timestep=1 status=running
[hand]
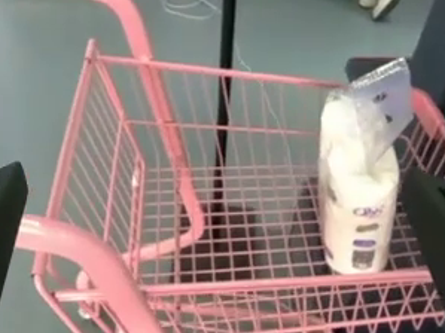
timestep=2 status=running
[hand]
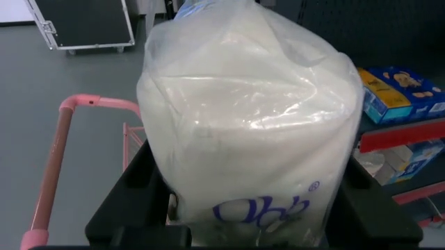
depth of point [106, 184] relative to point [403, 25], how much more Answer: 742 mm
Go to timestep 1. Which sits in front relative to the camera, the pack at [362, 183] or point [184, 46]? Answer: The pack at [362, 183]
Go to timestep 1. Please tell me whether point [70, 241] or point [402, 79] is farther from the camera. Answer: Point [402, 79]
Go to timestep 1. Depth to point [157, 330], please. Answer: 440 mm
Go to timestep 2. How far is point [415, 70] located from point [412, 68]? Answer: 13 mm
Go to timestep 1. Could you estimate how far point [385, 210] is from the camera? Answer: 523 mm
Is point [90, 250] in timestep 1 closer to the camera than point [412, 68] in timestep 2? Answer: Yes
